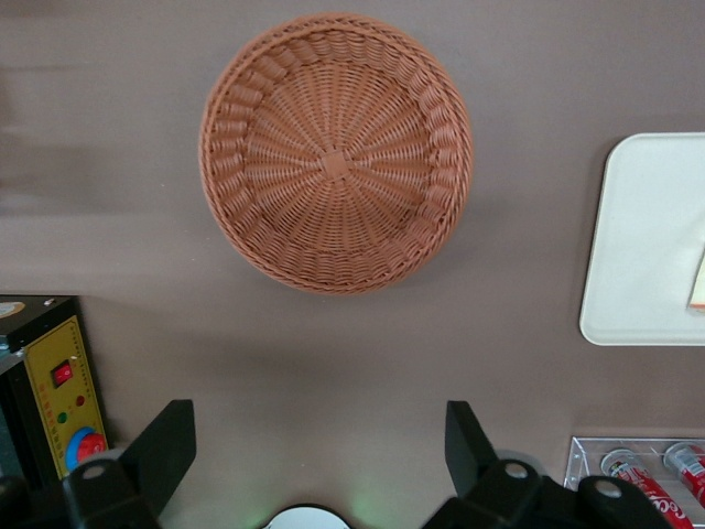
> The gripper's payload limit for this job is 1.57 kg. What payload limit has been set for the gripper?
The gripper's payload limit is set at 1.57 kg.
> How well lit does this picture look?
Fairly evenly lit, slightly dim
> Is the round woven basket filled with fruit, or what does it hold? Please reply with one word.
Nothing
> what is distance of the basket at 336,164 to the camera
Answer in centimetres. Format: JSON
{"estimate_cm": 50.2}
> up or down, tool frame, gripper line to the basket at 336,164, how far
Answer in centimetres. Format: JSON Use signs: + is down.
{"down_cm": -11.8}
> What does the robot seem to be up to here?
It may be getting ready to pick up or move items on the table, but no task is clearly underway.
